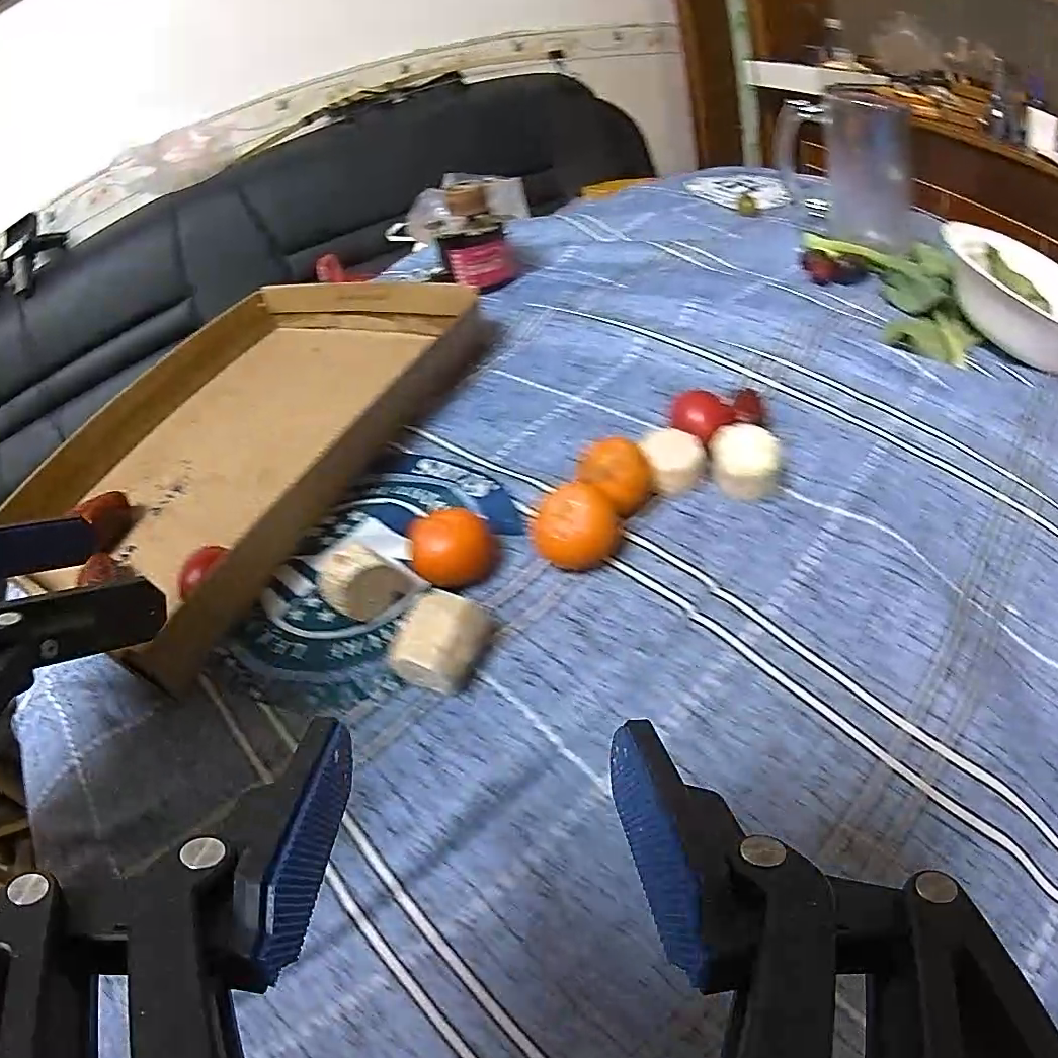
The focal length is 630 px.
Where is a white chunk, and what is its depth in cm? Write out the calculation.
Location: (440, 640)
Edges: (401, 622), (477, 660)
Apparent size = sqrt((477 - 401)**2 + (660 - 622)**2) = 85 px
Physical size ~ 3.0 cm
Distance from the camera = focal length * physical size / apparent size = 630 * 3.0 / 85 = 22.2 cm
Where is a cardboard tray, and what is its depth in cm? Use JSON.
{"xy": [244, 433], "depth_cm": 36.4}
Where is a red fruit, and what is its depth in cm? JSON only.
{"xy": [700, 411], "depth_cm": 26.8}
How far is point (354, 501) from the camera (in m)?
0.306
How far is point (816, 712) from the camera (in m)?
0.184
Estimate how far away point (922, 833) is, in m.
0.145
